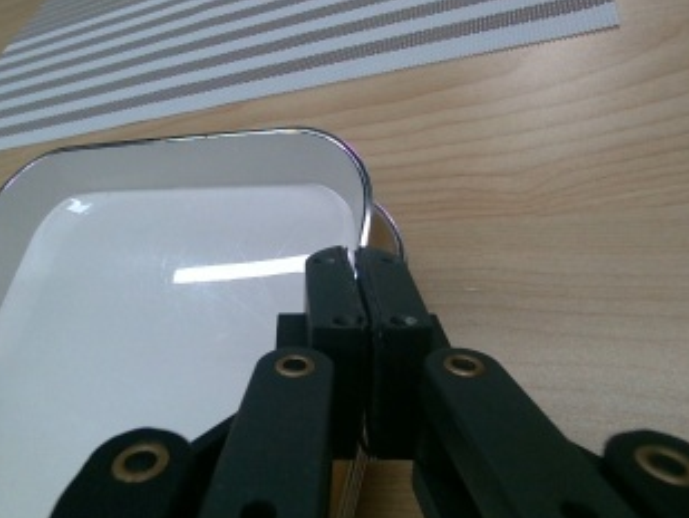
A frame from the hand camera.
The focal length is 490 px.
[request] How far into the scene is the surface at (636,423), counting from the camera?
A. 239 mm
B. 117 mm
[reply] B. 117 mm
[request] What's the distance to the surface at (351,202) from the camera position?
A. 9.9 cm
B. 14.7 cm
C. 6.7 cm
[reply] B. 14.7 cm
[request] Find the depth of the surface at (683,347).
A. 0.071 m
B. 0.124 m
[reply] B. 0.124 m
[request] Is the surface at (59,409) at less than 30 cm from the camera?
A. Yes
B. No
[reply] A. Yes
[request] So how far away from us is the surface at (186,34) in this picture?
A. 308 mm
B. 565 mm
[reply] A. 308 mm
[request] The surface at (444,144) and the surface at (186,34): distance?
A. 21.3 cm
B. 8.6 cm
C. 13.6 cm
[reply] A. 21.3 cm
